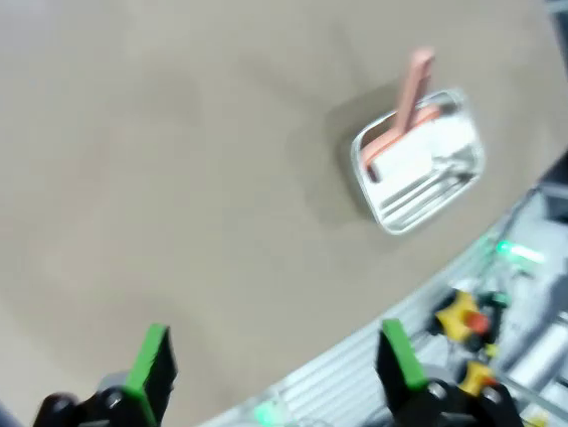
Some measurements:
pixel (179, 74) camera distance = 34.2 centimetres
farther object (the table located at (151, 163) | the small steel pan located at (418, 162)) = the small steel pan
farther target (pixel (240, 305), pixel (494, 70)) = pixel (494, 70)
pixel (358, 292) distance to camera = 44.8 centimetres
depth reading for pixel (493, 31) = 49.2 centimetres
3D distance between the table located at (151, 163) and the small steel pan located at (418, 162) = 33.0 centimetres
depth at pixel (188, 181) = 36.0 centimetres
pixel (525, 122) distance from lens = 53.9 centimetres
